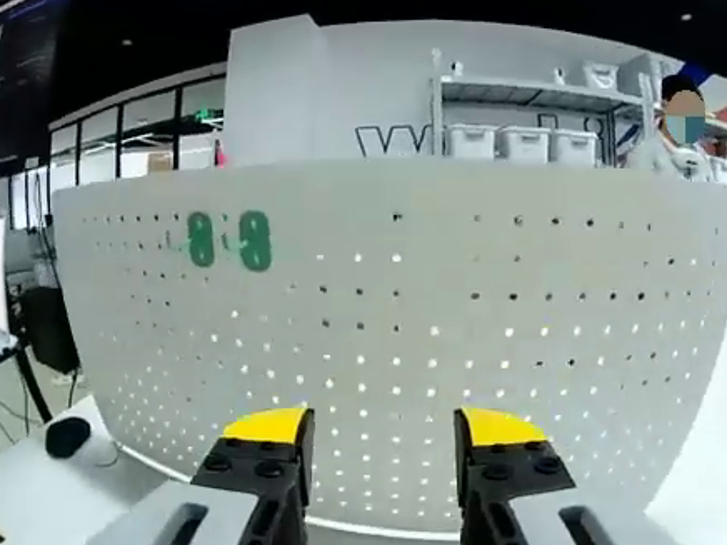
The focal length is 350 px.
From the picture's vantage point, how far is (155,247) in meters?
0.272

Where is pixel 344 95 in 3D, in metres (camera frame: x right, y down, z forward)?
(-0.164, -1.415, 2.582)

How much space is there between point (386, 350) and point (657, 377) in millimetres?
230

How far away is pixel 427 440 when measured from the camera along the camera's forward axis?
260 mm

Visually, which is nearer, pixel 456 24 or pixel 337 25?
pixel 456 24

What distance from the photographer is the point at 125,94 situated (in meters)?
3.393

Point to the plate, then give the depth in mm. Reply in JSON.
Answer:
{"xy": [492, 319], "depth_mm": 225}

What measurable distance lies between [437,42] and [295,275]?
9.434 ft

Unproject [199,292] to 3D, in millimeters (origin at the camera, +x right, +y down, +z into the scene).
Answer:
(-137, 19, 271)

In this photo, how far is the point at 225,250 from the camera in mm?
256

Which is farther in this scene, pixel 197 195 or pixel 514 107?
pixel 514 107

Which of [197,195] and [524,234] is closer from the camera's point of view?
[524,234]

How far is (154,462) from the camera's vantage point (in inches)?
14.69

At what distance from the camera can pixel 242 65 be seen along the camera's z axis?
2535 millimetres

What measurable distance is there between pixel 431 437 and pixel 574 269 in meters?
0.168

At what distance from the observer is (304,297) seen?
0.250 meters

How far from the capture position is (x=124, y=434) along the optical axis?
0.374m

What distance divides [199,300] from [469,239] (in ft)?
0.714
